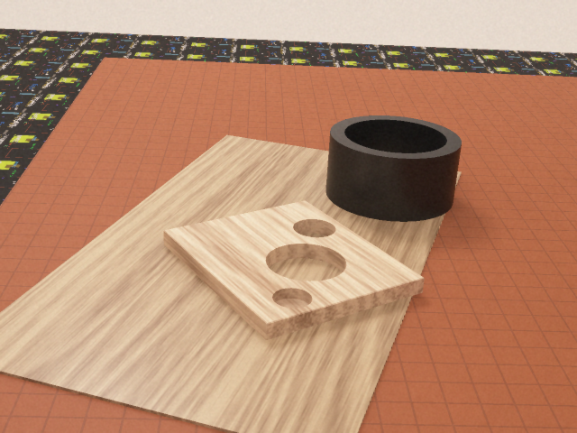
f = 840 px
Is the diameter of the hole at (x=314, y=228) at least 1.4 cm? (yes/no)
yes
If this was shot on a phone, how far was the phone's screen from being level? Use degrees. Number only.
66
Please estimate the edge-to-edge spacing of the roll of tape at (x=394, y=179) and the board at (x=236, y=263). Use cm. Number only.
2.9
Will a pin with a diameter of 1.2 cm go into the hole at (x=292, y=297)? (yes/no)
yes
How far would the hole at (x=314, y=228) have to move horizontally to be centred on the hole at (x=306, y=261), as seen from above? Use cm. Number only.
4.9
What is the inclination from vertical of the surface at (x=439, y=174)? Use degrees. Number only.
0
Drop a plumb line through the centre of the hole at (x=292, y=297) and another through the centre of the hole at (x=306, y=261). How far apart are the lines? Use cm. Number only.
4.6
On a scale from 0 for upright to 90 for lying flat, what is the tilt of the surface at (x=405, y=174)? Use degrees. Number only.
0
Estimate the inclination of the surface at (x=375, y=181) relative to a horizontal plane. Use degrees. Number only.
90
